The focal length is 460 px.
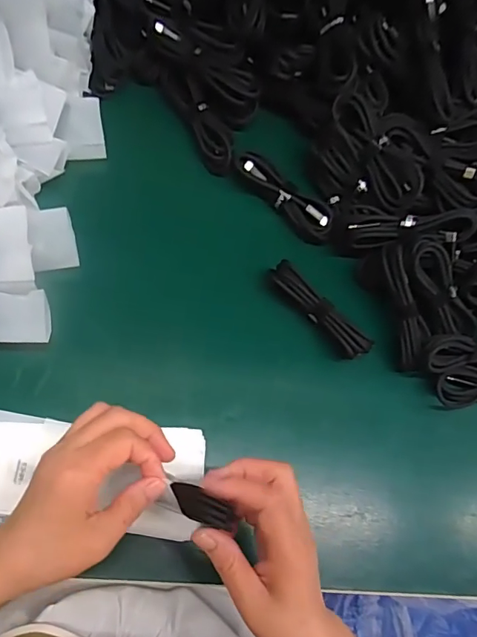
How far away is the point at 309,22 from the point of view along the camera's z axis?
526 mm

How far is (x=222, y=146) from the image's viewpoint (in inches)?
19.31

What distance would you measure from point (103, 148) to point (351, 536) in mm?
420

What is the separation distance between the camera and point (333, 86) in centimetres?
48.1

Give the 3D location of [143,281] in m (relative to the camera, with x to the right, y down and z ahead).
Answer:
(-0.097, -0.029, 0.462)

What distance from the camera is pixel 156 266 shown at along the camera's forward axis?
0.467 metres

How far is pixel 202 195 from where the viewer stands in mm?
487

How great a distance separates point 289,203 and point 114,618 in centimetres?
40.5

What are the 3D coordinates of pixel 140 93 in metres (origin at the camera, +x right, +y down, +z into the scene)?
(-0.101, -0.203, 0.497)

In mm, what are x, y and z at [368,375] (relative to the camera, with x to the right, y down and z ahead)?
(116, 61, 447)

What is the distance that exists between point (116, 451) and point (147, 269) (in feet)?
0.774

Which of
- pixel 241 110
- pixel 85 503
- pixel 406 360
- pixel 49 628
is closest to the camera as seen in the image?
pixel 85 503

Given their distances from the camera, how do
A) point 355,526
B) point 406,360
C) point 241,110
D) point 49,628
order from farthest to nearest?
1. point 241,110
2. point 406,360
3. point 355,526
4. point 49,628

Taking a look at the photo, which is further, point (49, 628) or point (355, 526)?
point (355, 526)

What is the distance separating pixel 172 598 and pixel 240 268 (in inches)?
12.43

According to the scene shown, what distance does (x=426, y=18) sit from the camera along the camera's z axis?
49.8 centimetres

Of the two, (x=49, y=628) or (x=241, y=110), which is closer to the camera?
(x=49, y=628)

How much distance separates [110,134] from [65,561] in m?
0.395

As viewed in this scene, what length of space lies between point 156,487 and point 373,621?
0.767 metres

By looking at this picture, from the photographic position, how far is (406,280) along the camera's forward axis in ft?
1.438

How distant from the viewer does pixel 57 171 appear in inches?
17.10

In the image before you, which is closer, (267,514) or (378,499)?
(267,514)

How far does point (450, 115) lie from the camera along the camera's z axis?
0.494 meters
